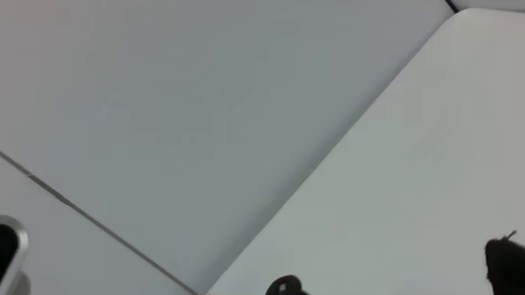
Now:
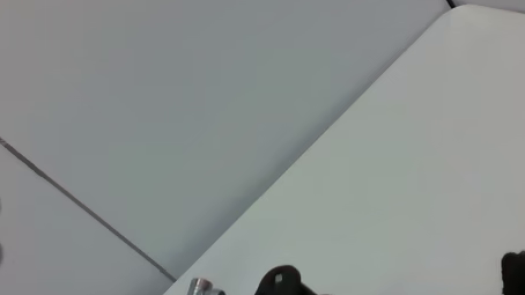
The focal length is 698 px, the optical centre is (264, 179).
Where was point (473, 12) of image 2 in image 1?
[476, 15]
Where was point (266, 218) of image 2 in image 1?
[284, 230]
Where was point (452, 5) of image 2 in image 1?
[455, 10]
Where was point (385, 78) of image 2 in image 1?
[393, 85]
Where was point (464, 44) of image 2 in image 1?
[468, 47]
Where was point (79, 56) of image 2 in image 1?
[93, 85]
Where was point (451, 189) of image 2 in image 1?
[461, 190]
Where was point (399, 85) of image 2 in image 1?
[407, 91]
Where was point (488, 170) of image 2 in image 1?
[496, 169]
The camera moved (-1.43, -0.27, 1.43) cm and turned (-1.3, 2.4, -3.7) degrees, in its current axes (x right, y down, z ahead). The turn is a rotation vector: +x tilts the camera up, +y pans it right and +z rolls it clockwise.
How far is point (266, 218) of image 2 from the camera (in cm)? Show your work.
Match in image 1: (284, 230)
Lens distortion: small
With the camera's turn undone = (284, 230) rotated by (1.3, -2.4, 3.7) degrees = (252, 214)
Shift in x = 252 - 266 = -14 px
Pixels from centre = 252 - 264 = -12 px
Depth = (focal length * move right - pixels from centre * move ahead) / shift = (698 * (-1.43) - (-12) * 1.43) / (-14) = (-998.14 - (-17.16)) / (-14) = -980.98 / (-14) = 70.1 cm
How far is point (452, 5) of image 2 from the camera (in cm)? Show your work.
Match in image 1: (455, 10)
Lens distortion: small
With the camera's turn undone = (455, 10) rotated by (1.3, -2.4, 3.7) degrees = (436, 7)
Shift in x = 436 - 452 = -16 px
Pixels from centre = 436 - 264 = 172 px
Depth = (focal length * move right - pixels from centre * move ahead) / shift = (698 * (-1.43) - 172 * 1.43) / (-16) = (-998.14 - 245.96) / (-16) = -1244.1 / (-16) = 77.8 cm
